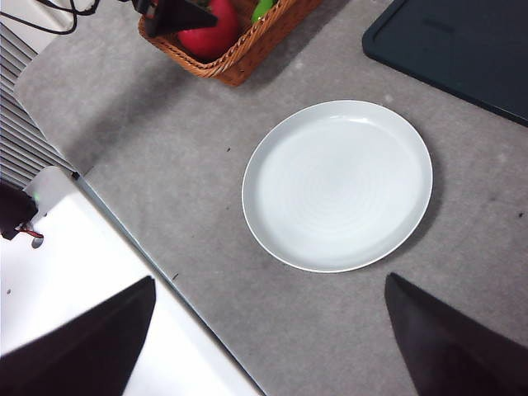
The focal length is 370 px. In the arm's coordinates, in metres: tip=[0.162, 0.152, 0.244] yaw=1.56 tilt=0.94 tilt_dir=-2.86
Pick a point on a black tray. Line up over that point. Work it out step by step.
Black tray: pixel (464, 47)
Spot straight below the gripper: (369, 358)
Gap right in the picture ≈ 0.134 m
Gap up in the picture ≈ 0.290 m
Picture right, in the arm's axes = (cos(yaw), sin(yaw)) = (cos(1.56), sin(1.56)) = (0.011, 1.000)
Picture up, in the arm's axes = (-sin(yaw), cos(yaw)) = (-1.000, 0.011)
Move = gap right · picture right + gap up · picture up = 0.134 · (0.011, 1.000) + 0.290 · (-1.000, 0.011) = (-0.289, 0.137) m
New position = tip + move = (0.162, 0.152) + (-0.289, 0.137) = (-0.127, 0.289) m
Distance to move = √((-0.289)² + 0.137²) = 0.320 m
Lined up already (within 0.02 m)? 0.320 ≥ 0.02, so no
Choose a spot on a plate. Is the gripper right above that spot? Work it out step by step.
Plate: pixel (338, 181)
Spot straight below the gripper: (369, 358)
Gap right in the picture ≈ -0.009 m
Gap up in the picture ≈ 0.162 m
Picture right, in the arm's axes = (cos(yaw), sin(yaw)) = (cos(1.56), sin(1.56)) = (0.011, 1.000)
Picture up, in the arm's axes = (-sin(yaw), cos(yaw)) = (-1.000, 0.011)
Move = gap right · picture right + gap up · picture up = -0.009 · (0.011, 1.000) + 0.162 · (-1.000, 0.011) = (-0.162, -0.007) m
New position = tip + move = (0.162, 0.152) + (-0.162, -0.007) = (0.000, 0.145) m
Distance to move = √((-0.162)² + (-0.007)²) = 0.162 m
Lined up (within 0.02 m)? 0.162 ≥ 0.02, so no
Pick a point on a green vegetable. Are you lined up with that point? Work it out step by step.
Green vegetable: pixel (256, 16)
Spot straight below the gripper: (369, 358)
Gap right in the picture ≈ -0.083 m
Gap up in the picture ≈ 0.387 m
Picture right, in the arm's axes = (cos(yaw), sin(yaw)) = (cos(1.56), sin(1.56)) = (0.011, 1.000)
Picture up, in the arm's axes = (-sin(yaw), cos(yaw)) = (-1.000, 0.011)
Move = gap right · picture right + gap up · picture up = -0.083 · (0.011, 1.000) + 0.387 · (-1.000, 0.011) = (-0.388, -0.079) m
New position = tip + move = (0.162, 0.152) + (-0.388, -0.079) = (-0.226, 0.073) m
Distance to move = √((-0.388)² + (-0.079)²) = 0.396 m
Lined up (within 0.02 m)? 0.396 ≥ 0.02, so no
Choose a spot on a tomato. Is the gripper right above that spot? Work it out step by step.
Tomato: pixel (208, 43)
Spot straight below the gripper: (369, 358)
Gap right in the picture ≈ -0.141 m
Gap up in the picture ≈ 0.352 m
Picture right, in the arm's axes = (cos(yaw), sin(yaw)) = (cos(1.56), sin(1.56)) = (0.011, 1.000)
Picture up, in the arm's axes = (-sin(yaw), cos(yaw)) = (-1.000, 0.011)
Move = gap right · picture right + gap up · picture up = -0.141 · (0.011, 1.000) + 0.352 · (-1.000, 0.011) = (-0.354, -0.137) m
New position = tip + move = (0.162, 0.152) + (-0.354, -0.137) = (-0.192, 0.015) m
Distance to move = √((-0.354)² + (-0.137)²) = 0.380 m
Lined up (within 0.02 m)? 0.380 ≥ 0.02, so no
